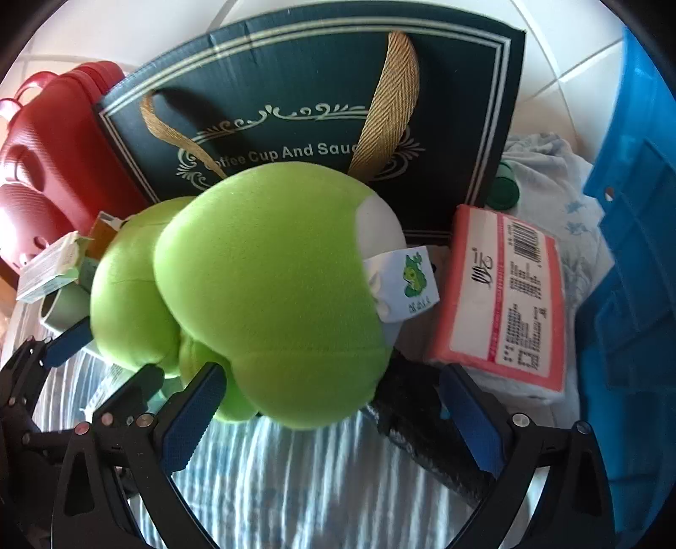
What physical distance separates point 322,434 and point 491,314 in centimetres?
11.8

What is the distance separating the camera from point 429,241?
0.195m

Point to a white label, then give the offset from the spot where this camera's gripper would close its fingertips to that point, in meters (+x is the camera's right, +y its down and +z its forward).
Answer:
(405, 283), offset (0.024, -0.038, -0.043)

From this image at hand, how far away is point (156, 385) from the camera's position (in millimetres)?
113

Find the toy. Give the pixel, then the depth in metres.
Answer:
(270, 296), 0.078 metres

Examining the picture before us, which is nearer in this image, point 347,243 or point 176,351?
point 347,243

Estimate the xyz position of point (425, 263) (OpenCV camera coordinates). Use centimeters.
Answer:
(3.6, -0.9, 9.6)

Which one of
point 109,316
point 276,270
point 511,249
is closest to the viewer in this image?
point 276,270

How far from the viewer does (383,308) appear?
8.4 cm

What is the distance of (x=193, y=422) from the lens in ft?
0.248

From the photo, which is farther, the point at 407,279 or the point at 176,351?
the point at 176,351

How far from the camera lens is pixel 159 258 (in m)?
0.100

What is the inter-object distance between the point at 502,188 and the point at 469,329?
16.6cm

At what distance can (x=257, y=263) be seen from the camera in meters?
0.078

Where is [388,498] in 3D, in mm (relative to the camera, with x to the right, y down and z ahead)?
(33, 126, 115)

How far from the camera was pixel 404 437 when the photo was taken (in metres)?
0.116

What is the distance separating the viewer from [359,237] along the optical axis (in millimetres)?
83

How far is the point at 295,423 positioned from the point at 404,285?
0.066 metres

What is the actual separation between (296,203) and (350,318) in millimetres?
41
